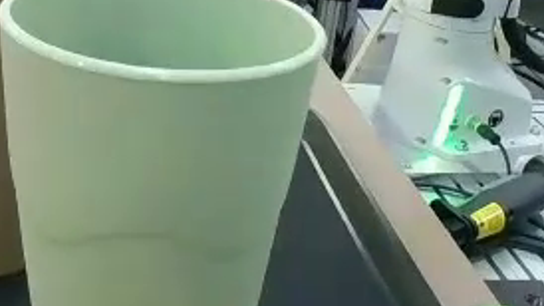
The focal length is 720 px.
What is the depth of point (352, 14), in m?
2.364
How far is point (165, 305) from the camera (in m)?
0.182
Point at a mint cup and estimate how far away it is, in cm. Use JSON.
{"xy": [157, 86], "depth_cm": 15.1}
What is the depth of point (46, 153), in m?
0.163
